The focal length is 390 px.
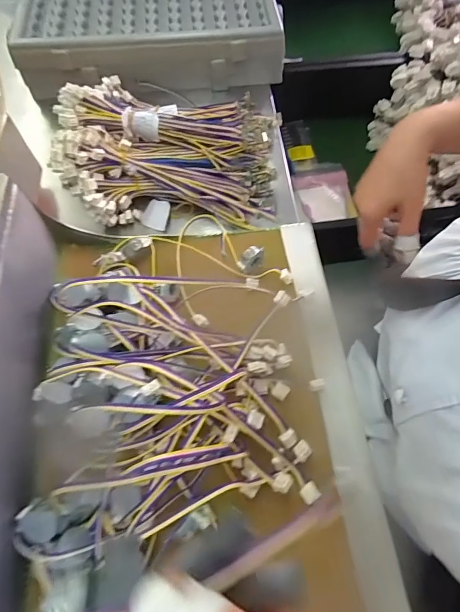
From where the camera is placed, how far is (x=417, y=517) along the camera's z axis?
0.850 feet

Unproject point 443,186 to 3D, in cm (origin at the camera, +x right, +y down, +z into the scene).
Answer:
(43.3, -24.5, 73.5)

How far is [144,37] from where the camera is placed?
55.0cm

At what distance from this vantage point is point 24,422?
32.6 cm

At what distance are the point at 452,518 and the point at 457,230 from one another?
0.19 metres

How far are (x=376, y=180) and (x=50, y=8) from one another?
0.60 m

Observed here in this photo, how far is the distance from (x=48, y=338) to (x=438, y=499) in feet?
1.09

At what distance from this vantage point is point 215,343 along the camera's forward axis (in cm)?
34.4

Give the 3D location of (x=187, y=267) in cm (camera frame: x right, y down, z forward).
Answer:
(-4.4, -4.2, 41.1)

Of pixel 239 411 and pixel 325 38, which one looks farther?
pixel 325 38

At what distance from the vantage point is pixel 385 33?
1.02 m

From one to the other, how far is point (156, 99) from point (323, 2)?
0.79m

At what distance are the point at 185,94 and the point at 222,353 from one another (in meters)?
0.48

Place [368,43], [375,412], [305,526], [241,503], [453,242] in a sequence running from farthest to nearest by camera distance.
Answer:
[368,43], [375,412], [241,503], [453,242], [305,526]

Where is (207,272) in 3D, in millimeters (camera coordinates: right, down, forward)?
(-23, -38, 415)

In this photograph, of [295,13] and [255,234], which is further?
[295,13]

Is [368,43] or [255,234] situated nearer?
[255,234]

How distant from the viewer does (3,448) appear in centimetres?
30.9

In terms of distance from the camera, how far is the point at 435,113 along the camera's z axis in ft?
1.11

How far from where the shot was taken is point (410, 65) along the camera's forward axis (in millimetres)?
805

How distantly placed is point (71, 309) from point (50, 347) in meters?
0.05

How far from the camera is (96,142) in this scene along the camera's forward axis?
0.47 meters

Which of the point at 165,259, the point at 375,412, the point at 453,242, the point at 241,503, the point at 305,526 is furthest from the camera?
the point at 165,259
